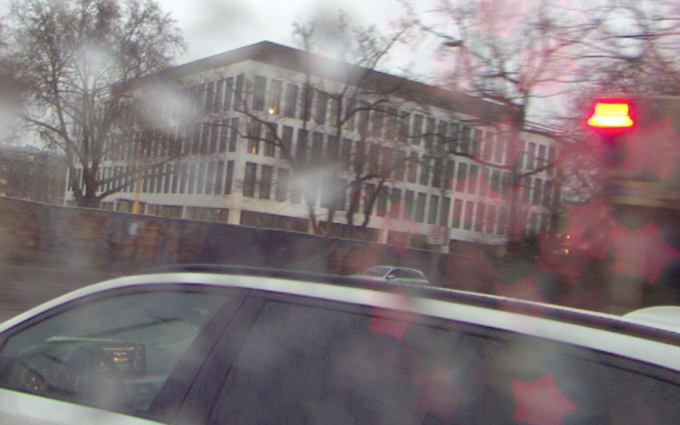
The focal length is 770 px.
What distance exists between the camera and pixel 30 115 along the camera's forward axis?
2327 inches

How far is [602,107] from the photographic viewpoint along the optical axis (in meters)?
6.64

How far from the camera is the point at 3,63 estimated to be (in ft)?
84.8

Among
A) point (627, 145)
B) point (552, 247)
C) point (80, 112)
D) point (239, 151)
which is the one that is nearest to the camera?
point (627, 145)

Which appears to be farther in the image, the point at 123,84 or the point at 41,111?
the point at 123,84

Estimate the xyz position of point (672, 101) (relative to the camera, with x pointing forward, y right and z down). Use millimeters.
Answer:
(6572, 2463, -803)

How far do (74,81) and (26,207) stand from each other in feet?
82.7

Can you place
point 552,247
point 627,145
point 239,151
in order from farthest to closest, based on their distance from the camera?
1. point 239,151
2. point 552,247
3. point 627,145

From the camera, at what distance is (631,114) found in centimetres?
654

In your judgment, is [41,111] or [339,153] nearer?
[339,153]

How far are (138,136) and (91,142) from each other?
92.3ft

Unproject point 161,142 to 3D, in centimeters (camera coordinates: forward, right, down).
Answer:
(3054, -723, -276)

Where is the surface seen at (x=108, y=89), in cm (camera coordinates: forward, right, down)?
(5027, -1557, -799)

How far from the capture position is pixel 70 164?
5934 centimetres

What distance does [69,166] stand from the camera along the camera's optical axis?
59299 millimetres

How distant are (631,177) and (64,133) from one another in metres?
59.0

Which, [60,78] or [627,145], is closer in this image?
[627,145]

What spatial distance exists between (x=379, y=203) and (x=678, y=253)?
22.2 metres

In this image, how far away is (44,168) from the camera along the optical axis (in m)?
65.0

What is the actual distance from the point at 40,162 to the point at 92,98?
27.5ft

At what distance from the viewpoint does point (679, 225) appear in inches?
824

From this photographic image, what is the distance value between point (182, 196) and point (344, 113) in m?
41.8

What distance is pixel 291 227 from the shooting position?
128 feet
